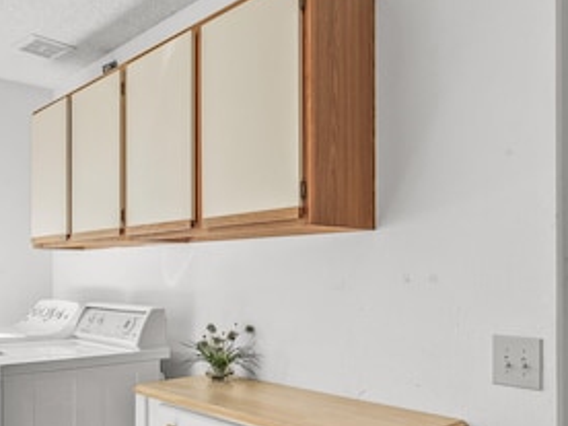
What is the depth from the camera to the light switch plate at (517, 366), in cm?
166.5
